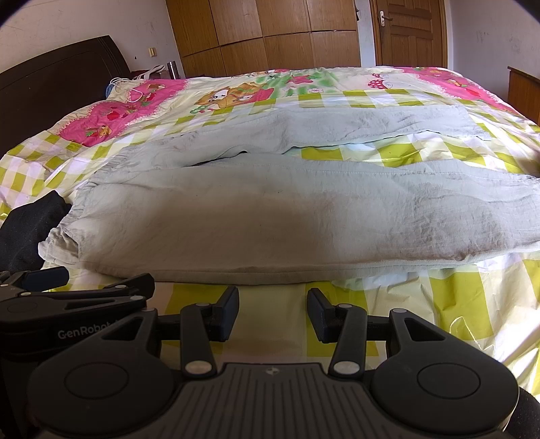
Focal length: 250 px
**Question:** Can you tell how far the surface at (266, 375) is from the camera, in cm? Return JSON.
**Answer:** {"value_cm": 5.2}

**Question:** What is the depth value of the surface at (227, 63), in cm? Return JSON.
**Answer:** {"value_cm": 206.5}

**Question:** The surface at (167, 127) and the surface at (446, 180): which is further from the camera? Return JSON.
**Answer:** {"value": "surface at (167, 127)"}

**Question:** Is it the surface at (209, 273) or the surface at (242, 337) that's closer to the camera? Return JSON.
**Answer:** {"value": "surface at (242, 337)"}

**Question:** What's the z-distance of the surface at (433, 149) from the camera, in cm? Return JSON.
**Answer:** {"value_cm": 28.7}

